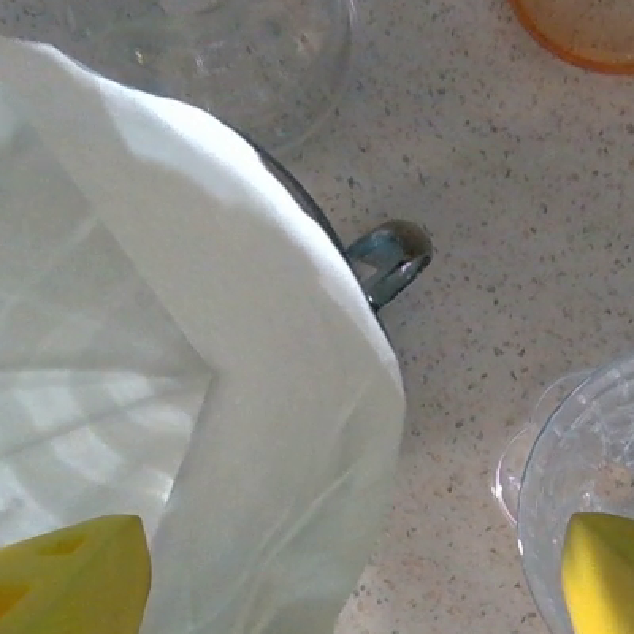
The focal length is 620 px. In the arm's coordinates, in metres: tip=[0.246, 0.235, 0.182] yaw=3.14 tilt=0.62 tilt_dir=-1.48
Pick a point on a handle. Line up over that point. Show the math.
Handle: at (397, 249)
Where the gripper would land: (380, 459)
Error right in the picture ≈ 0.008 m
Error up in the picture ≈ 0.068 m
Picture right, in the arm's axes = (cos(yaw), sin(yaw)) = (cos(3.14), sin(3.14)) = (-1.000, 0.002)
Picture up, in the arm's axes = (-sin(yaw), cos(yaw)) = (-0.002, -1.000)
Move = error right · picture right + error up · picture up = 0.008 · (-1.000, 0.002) + 0.068 · (-0.002, -1.000) = (-0.008, -0.068) m
New position = tip + move = (0.246, 0.235) + (-0.008, -0.068) = (0.238, 0.167) m
Length of the move = √((-0.008)² + (-0.068)²) = 0.068 m
Lined up to begin with (within 0.02 m)? 0.068 ≥ 0.02, so no
